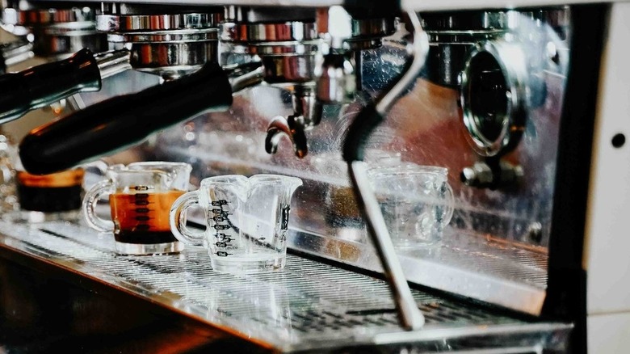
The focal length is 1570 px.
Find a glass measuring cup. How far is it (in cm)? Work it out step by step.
Pixel: (240, 220)
Edges: (170, 225), (288, 215)
Apparent span = sqrt((288 - 170)^2 + (225 - 215)^2) = 118 px
True span ≈ 8.0 cm
Depth = focal length * true span / apparent span = 1570 * 8.0 / 118 = 106.4 cm
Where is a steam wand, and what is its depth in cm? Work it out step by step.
Pixel: (365, 188)
Edges: (406, 329), (409, 11)
Apparent span = sqrt((409 - 406)^2 + (329 - 11)^2) = 318 px
True span ≈ 18.0 cm
Depth = focal length * true span / apparent span = 1570 * 18.0 / 318 = 88.9 cm
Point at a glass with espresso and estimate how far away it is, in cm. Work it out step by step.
Pixel: (139, 205)
Edges: (114, 238), (174, 162)
Apparent span = sqrt((174 - 114)^2 + (238 - 162)^2) = 97 px
True span ≈ 7.0 cm
Depth = focal length * true span / apparent span = 1570 * 7.0 / 97 = 113.3 cm
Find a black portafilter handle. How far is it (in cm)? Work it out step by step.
Pixel: (124, 120)
Edges: (21, 159), (228, 82)
Apparent span = sqrt((228 - 21)^2 + (159 - 82)^2) = 221 px
True span ≈ 13.2 cm
Depth = focal length * true span / apparent span = 1570 * 13.2 / 221 = 93.8 cm
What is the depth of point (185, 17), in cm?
103.4
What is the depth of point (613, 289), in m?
0.92
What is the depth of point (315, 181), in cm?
112.9
